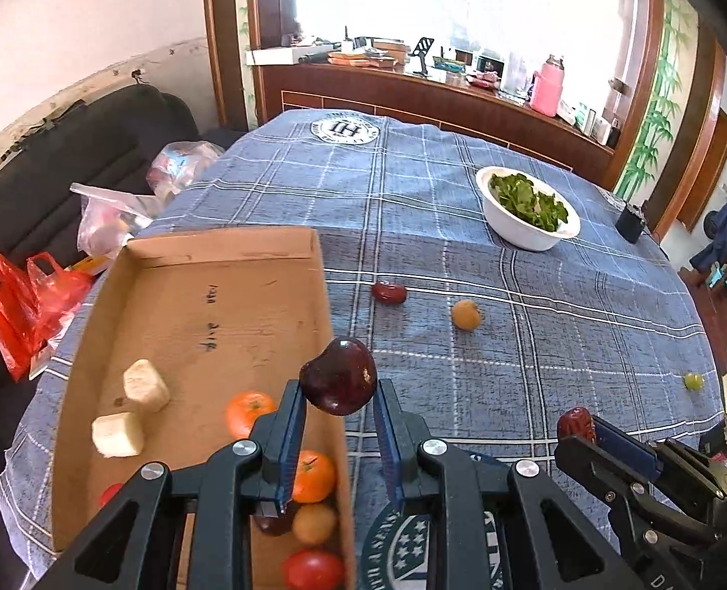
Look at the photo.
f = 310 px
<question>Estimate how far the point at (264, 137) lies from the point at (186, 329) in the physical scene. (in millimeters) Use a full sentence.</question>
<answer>The estimated distance from the point at (264, 137) to the point at (186, 329) is 395 mm.</answer>
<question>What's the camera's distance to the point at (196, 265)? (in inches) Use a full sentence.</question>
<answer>Along the camera's viewing axis, the point at (196, 265) is 11.0 in out.</answer>
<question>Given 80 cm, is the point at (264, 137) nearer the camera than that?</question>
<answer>yes</answer>
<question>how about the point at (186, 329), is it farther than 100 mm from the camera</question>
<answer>yes</answer>
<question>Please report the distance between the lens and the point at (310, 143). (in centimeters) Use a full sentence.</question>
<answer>The point at (310, 143) lies at roughly 47.1 cm from the camera.</answer>
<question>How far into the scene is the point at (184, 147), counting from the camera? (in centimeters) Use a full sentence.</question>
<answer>The camera is separated from the point at (184, 147) by 74.0 cm.</answer>
